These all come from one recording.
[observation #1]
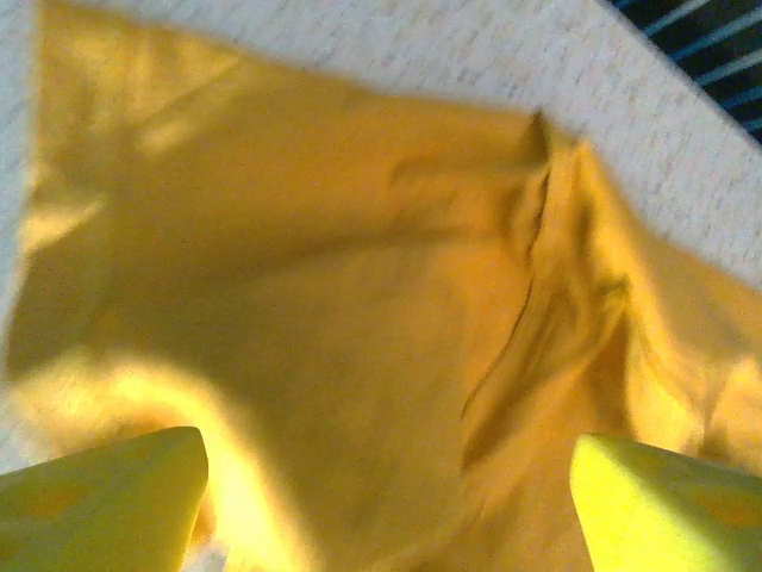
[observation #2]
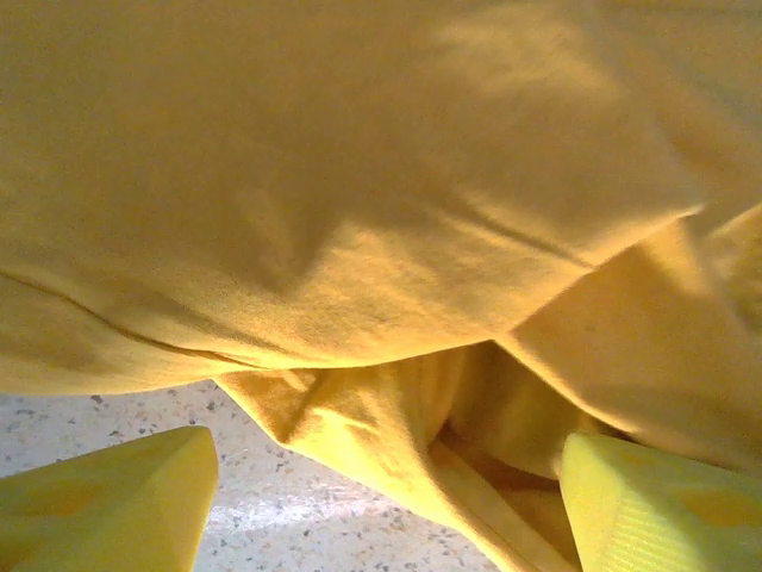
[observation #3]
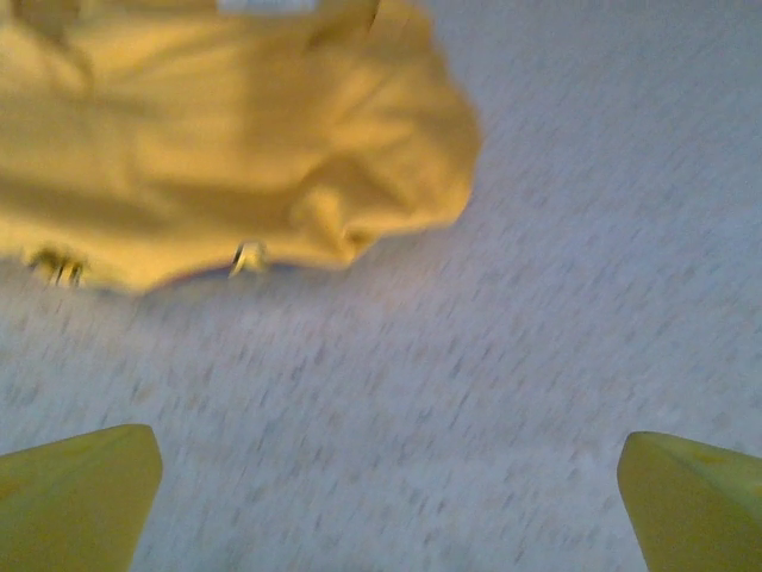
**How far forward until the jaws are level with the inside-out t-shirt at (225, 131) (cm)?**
11.7 centimeters

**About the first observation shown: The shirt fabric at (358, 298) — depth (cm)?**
15.5 centimeters

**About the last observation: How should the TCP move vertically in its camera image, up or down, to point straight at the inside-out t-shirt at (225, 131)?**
up

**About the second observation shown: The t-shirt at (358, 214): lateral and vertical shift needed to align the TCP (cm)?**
left by 0.7 centimeters, up by 4.0 centimeters

